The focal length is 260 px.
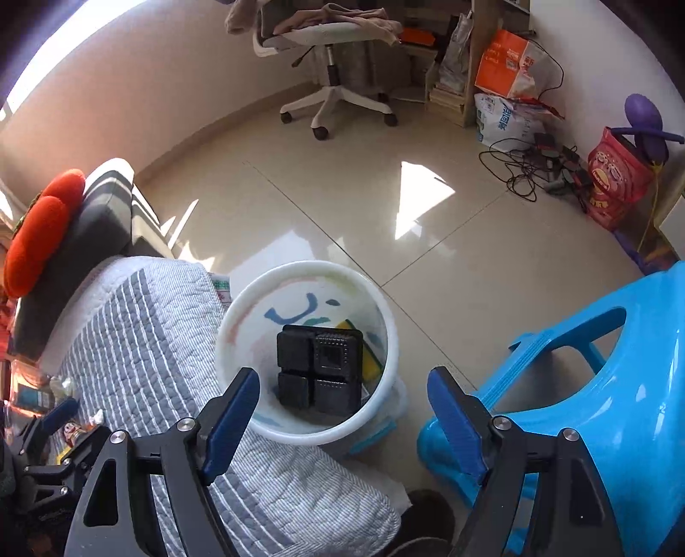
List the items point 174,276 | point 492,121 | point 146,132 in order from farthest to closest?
point 146,132 > point 492,121 > point 174,276

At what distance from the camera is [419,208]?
2.350 feet

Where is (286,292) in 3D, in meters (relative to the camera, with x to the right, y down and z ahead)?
(-0.069, -0.010, 0.315)

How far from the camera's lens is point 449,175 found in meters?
0.776

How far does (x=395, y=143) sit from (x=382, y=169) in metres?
0.197

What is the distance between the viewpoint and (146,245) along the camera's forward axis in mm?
511

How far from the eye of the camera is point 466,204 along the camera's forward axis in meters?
0.710

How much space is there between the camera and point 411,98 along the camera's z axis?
43.03 inches

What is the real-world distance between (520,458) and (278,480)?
248 mm

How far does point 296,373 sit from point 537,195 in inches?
38.78

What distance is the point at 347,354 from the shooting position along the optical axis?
287mm

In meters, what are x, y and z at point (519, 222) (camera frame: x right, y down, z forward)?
(0.545, -0.246, 0.663)

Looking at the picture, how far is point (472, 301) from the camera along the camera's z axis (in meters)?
0.572

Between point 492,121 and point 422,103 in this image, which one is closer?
point 492,121

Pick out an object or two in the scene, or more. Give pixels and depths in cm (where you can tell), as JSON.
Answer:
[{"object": "bin", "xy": [308, 265], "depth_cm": 28.4}, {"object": "blue plastic stool", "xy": [599, 364]}, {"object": "yellow sponge", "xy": [372, 366]}]

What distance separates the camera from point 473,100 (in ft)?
2.657

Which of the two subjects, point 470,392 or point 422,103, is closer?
point 470,392

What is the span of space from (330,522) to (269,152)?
46.75 inches
